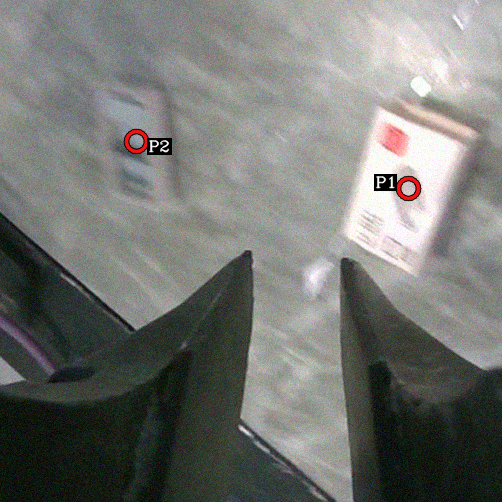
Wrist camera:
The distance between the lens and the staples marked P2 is 25.3 centimetres.
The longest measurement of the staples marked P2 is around 5.5 centimetres.
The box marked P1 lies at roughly 19.0 centimetres from the camera.
